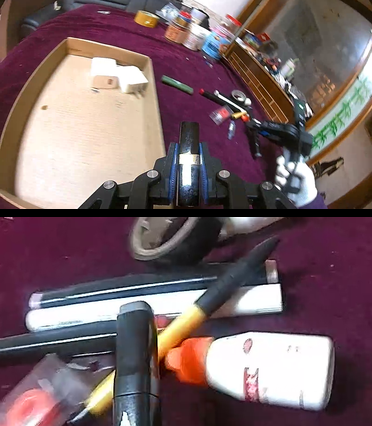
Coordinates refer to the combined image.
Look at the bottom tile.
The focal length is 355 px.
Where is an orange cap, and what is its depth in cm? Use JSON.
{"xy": [193, 361], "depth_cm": 14.3}
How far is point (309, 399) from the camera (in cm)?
11.3
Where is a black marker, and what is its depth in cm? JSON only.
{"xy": [133, 393], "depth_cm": 12.0}
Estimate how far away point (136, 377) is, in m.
0.122
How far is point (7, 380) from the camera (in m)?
0.205
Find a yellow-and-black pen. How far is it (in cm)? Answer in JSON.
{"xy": [199, 313], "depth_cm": 15.1}
